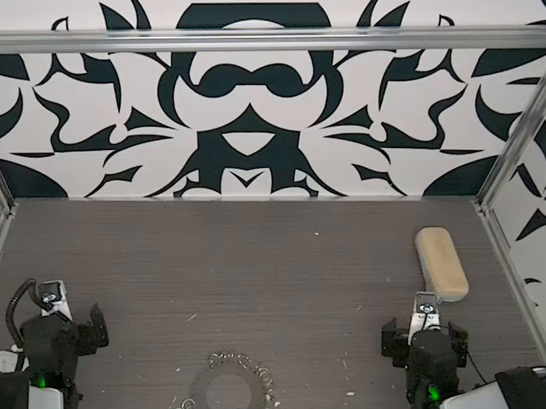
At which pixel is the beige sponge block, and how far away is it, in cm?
(444, 274), 105.9 cm
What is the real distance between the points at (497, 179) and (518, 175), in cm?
4.6
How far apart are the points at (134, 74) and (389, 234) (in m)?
0.66
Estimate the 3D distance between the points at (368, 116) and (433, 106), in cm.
13.7
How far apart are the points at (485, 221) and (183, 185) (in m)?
0.74
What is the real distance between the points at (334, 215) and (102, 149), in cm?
57.7
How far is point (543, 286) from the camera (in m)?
1.07
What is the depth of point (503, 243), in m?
1.21
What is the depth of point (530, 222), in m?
1.12
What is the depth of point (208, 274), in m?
1.13
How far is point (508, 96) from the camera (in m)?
1.05
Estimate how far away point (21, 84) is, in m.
1.02
